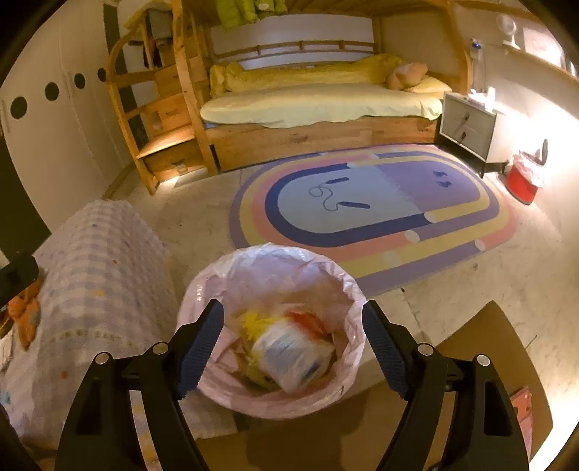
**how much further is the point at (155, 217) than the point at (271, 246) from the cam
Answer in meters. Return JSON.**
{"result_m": 0.64}

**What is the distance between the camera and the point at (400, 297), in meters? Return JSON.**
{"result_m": 0.56}

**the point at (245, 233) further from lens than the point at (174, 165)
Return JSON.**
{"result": false}

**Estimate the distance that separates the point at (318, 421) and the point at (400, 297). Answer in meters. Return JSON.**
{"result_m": 0.48}

